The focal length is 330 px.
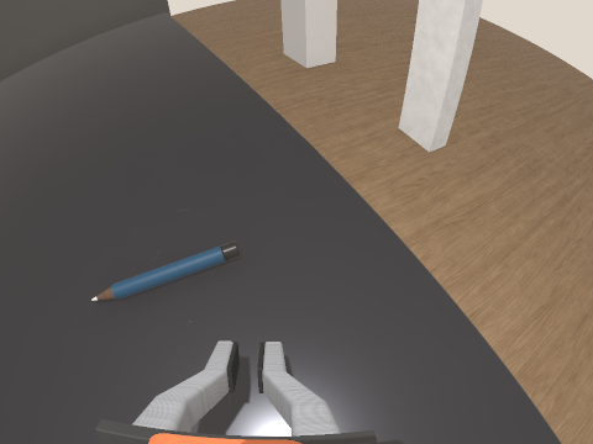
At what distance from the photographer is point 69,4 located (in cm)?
56.3

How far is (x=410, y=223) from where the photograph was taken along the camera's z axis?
1.265m

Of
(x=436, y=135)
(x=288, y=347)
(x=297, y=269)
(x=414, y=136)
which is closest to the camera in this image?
(x=288, y=347)

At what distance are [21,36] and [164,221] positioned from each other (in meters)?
0.801

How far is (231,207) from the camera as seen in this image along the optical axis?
0.254 m

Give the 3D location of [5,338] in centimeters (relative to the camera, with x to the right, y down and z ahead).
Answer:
(-22.2, 9.0, 17.5)

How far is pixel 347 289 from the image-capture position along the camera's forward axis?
0.207 m

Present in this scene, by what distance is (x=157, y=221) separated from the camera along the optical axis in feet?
0.811

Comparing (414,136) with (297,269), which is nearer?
(297,269)

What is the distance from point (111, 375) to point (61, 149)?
293 mm

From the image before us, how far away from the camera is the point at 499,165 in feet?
4.904

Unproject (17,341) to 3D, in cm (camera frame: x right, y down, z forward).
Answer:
(-20.6, 8.9, 17.5)

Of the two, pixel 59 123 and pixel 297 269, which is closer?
pixel 297 269

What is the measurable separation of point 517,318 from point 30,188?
4.397 feet

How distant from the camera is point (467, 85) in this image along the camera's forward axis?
6.781 feet

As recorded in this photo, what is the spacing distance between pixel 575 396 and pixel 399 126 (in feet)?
4.905

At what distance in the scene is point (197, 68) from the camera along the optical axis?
1.418ft
